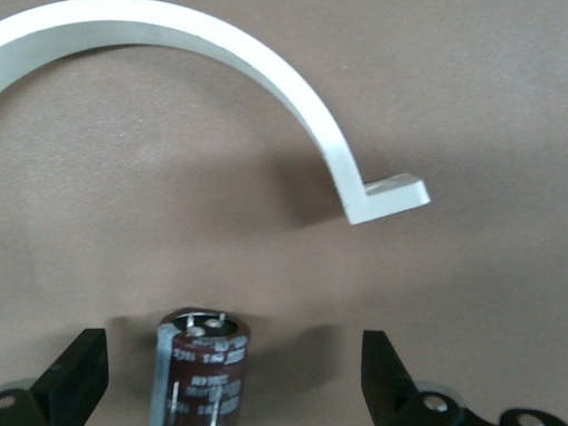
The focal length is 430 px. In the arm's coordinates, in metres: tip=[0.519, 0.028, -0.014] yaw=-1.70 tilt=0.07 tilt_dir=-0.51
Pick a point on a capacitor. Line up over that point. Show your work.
Capacitor: at (201, 382)
Spot straight below the gripper: (234, 354)
Offset right in the picture ≈ -0.009 m
Offset up in the picture ≈ 0.005 m, ignoring height (the point only appears below the landing spot because of the viewpoint)
Picture right, in the arm's axes = (cos(yaw), sin(yaw)) = (cos(-1.70), sin(-1.70)) = (-0.129, -0.992)
Picture up, in the arm's axes = (-sin(yaw), cos(yaw)) = (0.992, -0.129)
Move = offset right · picture right + offset up · picture up = -0.009 · (-0.129, -0.992) + 0.005 · (0.992, -0.129) = (0.006, 0.008) m
Goal = tip + move = (0.519, 0.028) + (0.006, 0.008) = (0.525, 0.036) m
Distance to move = √(0.006² + 0.008²) = 0.010 m
Lined up to begin with (within 0.02 m)? 0.010 < 0.02, so yes
